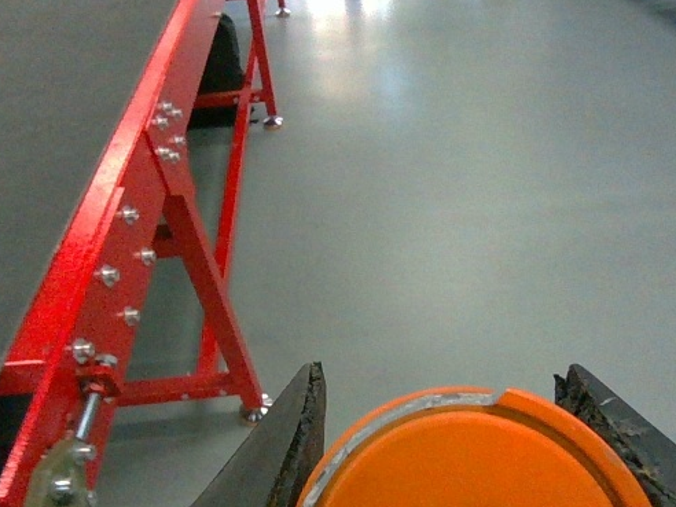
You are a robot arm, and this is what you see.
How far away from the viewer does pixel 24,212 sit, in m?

0.540 m.

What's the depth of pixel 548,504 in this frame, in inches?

2.5 in.

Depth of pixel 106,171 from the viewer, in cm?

58.5 cm.

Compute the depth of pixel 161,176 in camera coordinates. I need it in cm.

71.1 cm.

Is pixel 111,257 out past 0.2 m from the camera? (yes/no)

Yes.

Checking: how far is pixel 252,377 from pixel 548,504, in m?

1.177 m.

